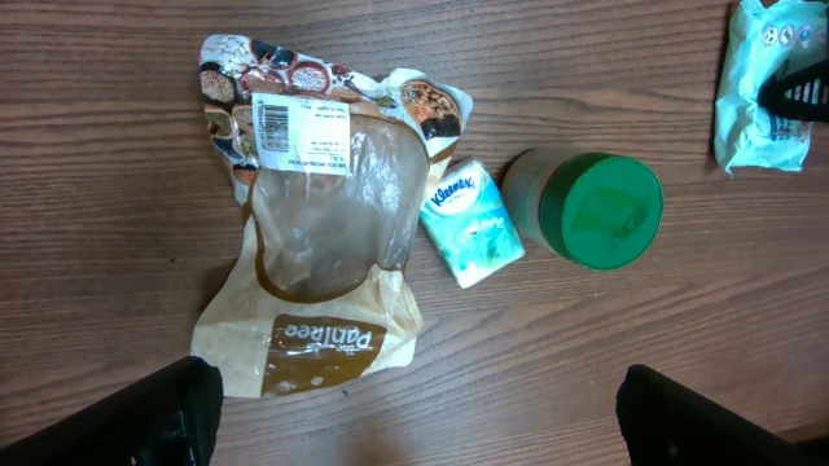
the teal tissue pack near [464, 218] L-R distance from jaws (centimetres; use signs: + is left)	-3.1
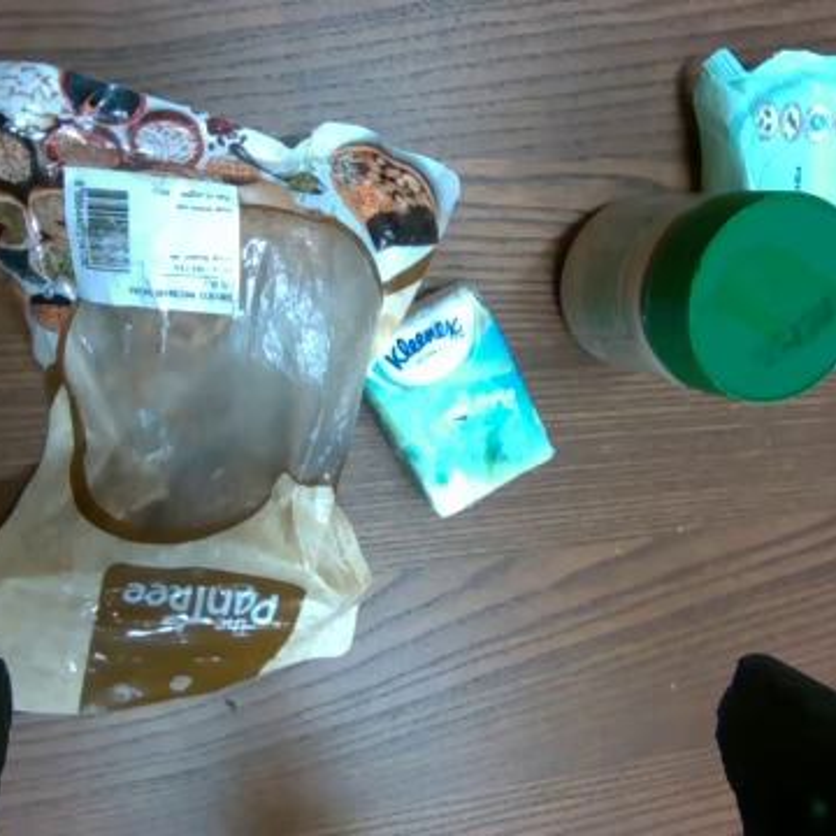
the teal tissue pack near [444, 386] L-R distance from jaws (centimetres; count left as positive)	-3.1
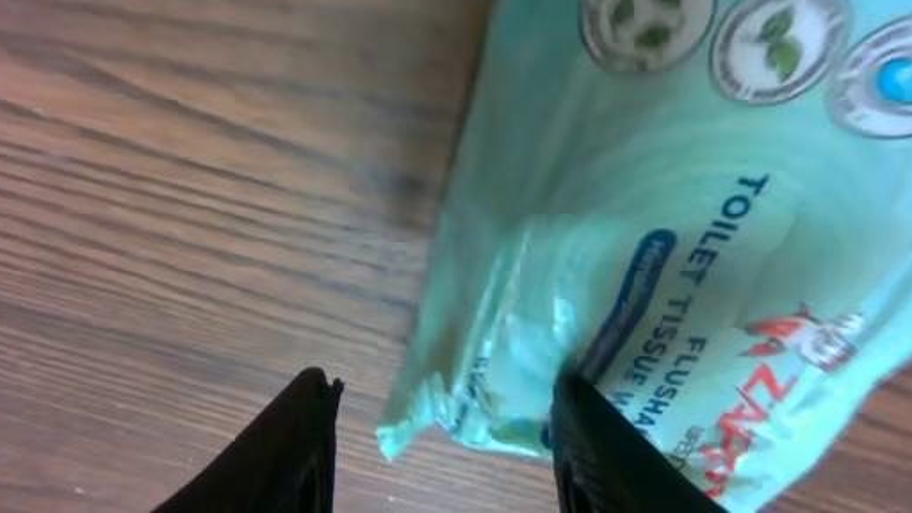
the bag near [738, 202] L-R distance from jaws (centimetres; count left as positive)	-3.8
